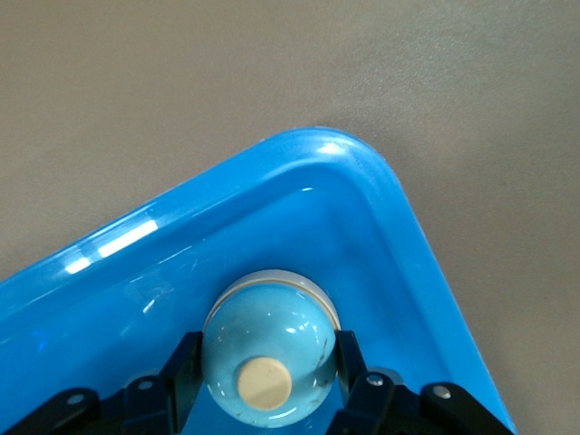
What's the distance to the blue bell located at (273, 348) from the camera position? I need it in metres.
0.129m.
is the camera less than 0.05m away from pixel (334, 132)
No.
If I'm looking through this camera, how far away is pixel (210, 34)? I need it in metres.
0.157m.
